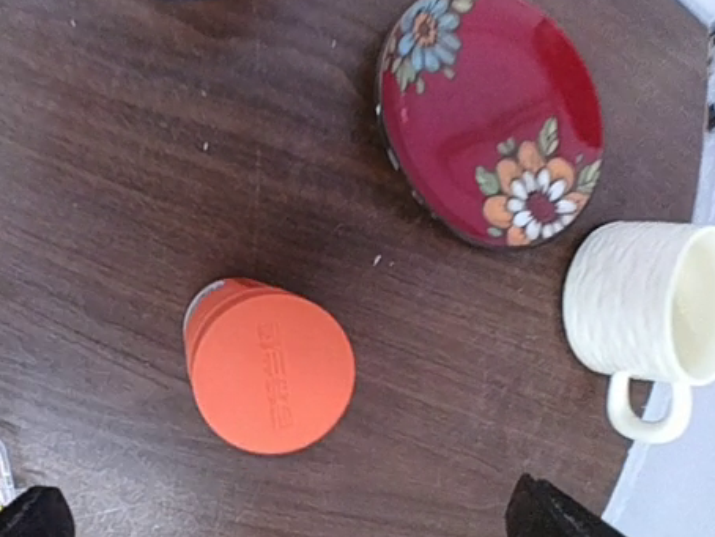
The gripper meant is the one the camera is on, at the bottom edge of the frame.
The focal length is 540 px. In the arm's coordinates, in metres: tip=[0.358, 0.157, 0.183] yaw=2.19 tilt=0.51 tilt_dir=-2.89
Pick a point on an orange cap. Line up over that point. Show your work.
Orange cap: at (268, 358)
Going straight down, the gripper lands at: (246, 427)
Offset right in the image: about 0.007 m
Offset up in the image: about 0.022 m
Image right, in the arm's axes = (cos(yaw), sin(yaw)) = (cos(2.19), sin(2.19)) = (-0.580, 0.814)
Image up, in the arm's axes = (-sin(yaw), cos(yaw)) = (-0.814, -0.580)
Move = offset right * image right + offset up * image up = 0.007 * (-0.580, 0.814) + 0.022 * (-0.814, -0.580) = (-0.022, -0.007) m
Target = tip + move = (0.358, 0.157) + (-0.022, -0.007) = (0.336, 0.150) m
Distance to move = sqrt((-0.022)^2 + (-0.007)^2) = 0.023 m
Lined up before the move (within 0.02 m)? 0.023 >= 0.02, so no
